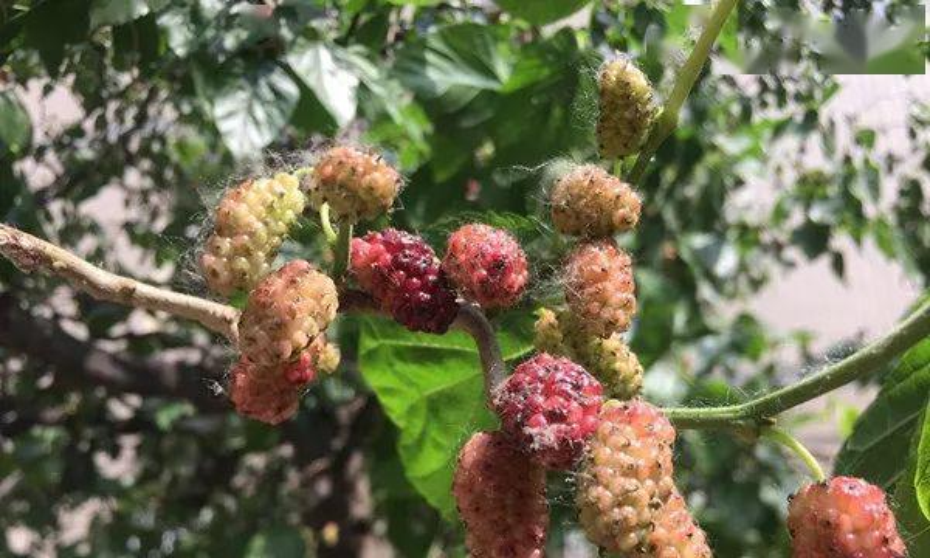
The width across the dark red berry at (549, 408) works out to 1.5 centimeters.
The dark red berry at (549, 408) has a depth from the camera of 27.7 centimeters.
